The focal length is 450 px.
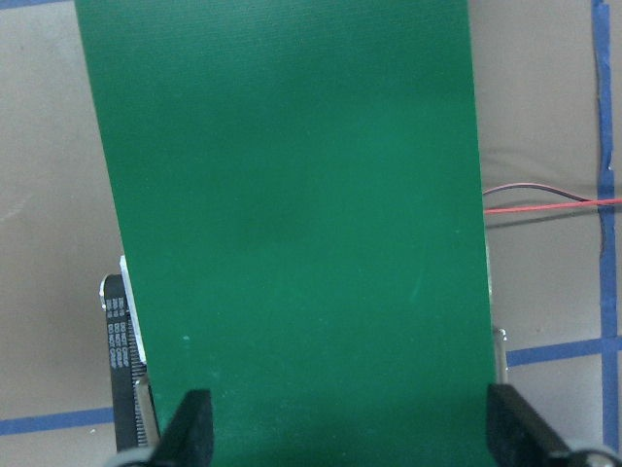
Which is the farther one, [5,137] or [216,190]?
[5,137]

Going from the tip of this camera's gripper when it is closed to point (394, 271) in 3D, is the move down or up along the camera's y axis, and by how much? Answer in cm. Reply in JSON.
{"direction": "up", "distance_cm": 4.2}

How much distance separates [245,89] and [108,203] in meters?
0.12

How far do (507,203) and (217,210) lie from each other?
0.17m

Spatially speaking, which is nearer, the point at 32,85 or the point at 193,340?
the point at 193,340

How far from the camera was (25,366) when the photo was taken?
26.8 cm

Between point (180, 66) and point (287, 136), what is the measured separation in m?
0.05

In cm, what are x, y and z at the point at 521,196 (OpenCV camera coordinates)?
(11.9, -2.1, 25.8)

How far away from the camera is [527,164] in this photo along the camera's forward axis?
255mm

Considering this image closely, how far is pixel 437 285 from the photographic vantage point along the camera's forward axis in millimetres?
189

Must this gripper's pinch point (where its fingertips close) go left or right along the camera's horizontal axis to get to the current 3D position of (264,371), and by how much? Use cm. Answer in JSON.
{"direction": "left", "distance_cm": 3.2}

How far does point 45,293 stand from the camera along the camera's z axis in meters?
0.26

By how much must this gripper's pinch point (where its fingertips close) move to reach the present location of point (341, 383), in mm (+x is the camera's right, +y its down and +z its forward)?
(1, 8, 36)

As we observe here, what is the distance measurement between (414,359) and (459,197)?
71 millimetres

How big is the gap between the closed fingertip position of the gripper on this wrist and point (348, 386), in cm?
3.8

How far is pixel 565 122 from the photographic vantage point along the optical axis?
0.826 ft

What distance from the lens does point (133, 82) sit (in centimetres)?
17.3

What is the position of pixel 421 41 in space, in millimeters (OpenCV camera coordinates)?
(41, -74, 173)

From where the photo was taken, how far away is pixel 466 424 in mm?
200

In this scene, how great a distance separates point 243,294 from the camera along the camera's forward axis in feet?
0.62

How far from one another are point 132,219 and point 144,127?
37 millimetres

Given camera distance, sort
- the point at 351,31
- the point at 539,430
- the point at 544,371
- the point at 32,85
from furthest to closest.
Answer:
1. the point at 544,371
2. the point at 32,85
3. the point at 351,31
4. the point at 539,430

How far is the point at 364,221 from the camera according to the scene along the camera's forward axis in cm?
18.5

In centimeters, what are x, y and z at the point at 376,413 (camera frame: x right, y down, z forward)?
(2.8, 7.9, 19.9)

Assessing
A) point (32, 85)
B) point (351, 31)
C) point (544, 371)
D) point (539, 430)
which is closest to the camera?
point (539, 430)

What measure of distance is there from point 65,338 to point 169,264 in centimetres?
12.8

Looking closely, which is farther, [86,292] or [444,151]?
[86,292]
